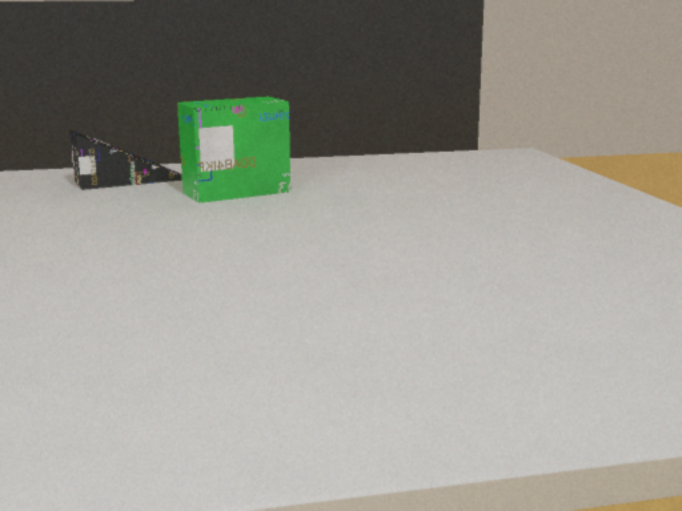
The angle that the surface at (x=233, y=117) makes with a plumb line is 0°.
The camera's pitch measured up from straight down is 73°.
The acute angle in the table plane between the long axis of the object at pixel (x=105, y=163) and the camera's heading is 65°.
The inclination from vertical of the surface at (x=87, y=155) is 0°.
